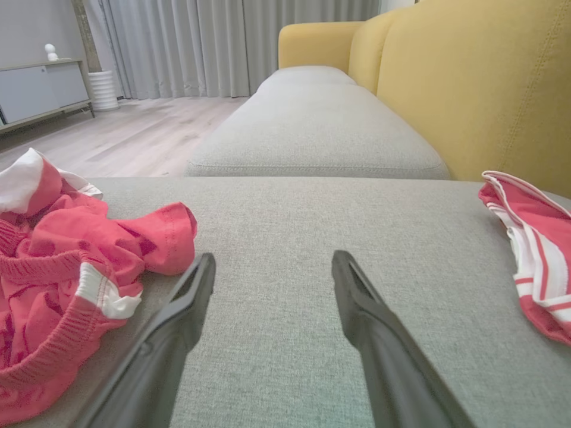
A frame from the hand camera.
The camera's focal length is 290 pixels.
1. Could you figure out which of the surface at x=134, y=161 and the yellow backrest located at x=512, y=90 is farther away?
The surface at x=134, y=161
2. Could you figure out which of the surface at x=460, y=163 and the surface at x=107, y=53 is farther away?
The surface at x=107, y=53
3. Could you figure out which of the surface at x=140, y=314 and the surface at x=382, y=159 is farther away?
The surface at x=382, y=159
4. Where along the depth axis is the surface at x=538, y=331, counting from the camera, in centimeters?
18.9 centimetres
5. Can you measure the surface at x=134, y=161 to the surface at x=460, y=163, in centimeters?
160.5 centimetres
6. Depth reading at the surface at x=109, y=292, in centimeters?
16.5 centimetres
